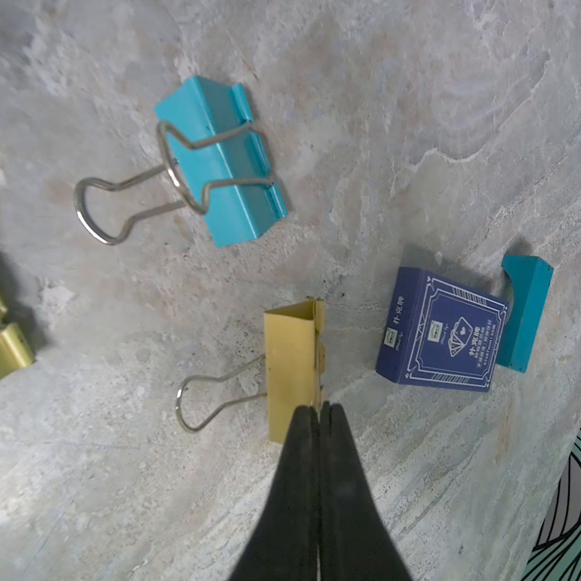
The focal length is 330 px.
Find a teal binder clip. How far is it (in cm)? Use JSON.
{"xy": [210, 146], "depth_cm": 11.3}
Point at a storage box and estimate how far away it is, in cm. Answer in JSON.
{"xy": [446, 321], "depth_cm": 18.8}
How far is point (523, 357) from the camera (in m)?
0.240
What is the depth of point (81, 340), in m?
0.111
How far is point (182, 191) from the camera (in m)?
0.124
